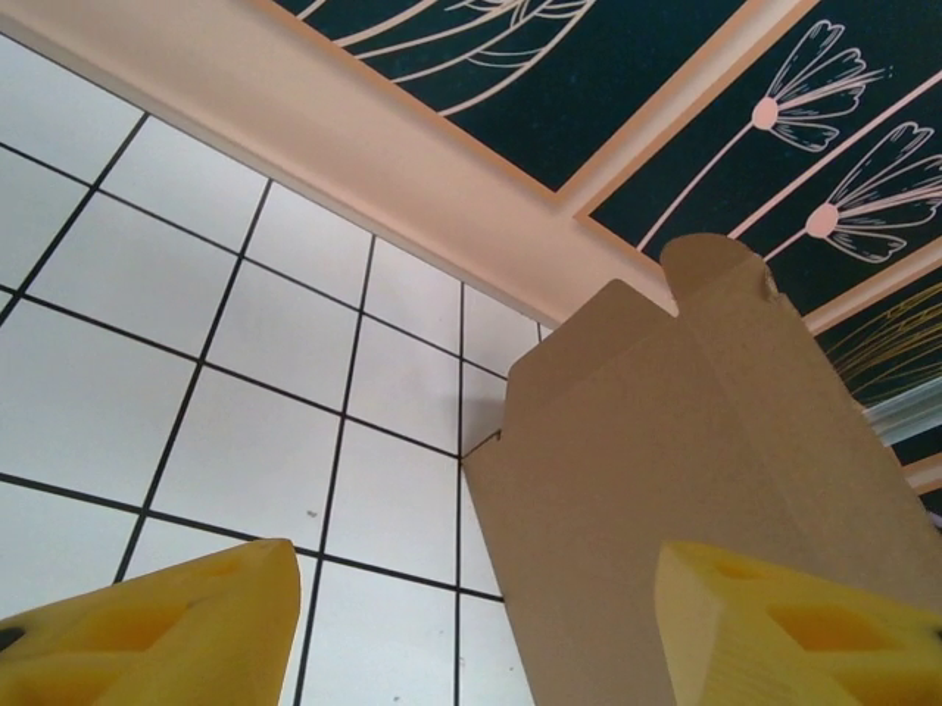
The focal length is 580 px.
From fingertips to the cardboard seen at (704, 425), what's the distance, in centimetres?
23.3 cm

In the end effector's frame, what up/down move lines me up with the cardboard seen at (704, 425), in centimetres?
9.0 cm down

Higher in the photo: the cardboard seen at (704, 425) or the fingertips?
the cardboard seen at (704, 425)

